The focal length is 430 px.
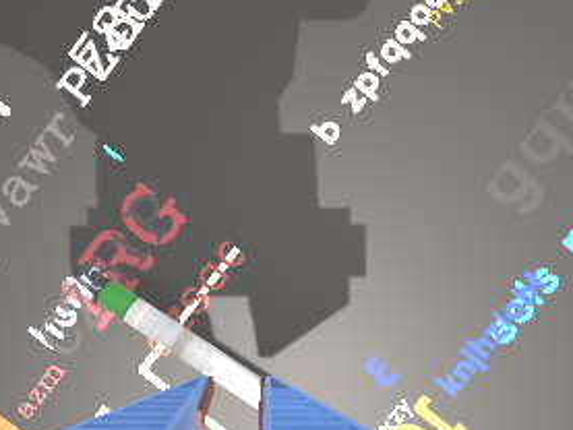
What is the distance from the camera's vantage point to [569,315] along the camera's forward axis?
0.507 ft

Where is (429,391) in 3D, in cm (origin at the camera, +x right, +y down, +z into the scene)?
(5.0, 6.4, 15.1)

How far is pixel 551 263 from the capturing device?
0.509 ft

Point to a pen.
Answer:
(181, 342)

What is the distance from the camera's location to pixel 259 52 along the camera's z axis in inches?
6.07

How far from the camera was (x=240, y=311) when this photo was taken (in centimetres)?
14.9

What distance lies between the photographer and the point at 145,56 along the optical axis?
5.99 inches

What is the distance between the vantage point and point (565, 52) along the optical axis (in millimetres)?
159

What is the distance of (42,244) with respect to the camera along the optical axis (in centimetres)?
14.7

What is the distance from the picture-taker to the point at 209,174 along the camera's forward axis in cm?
15.1
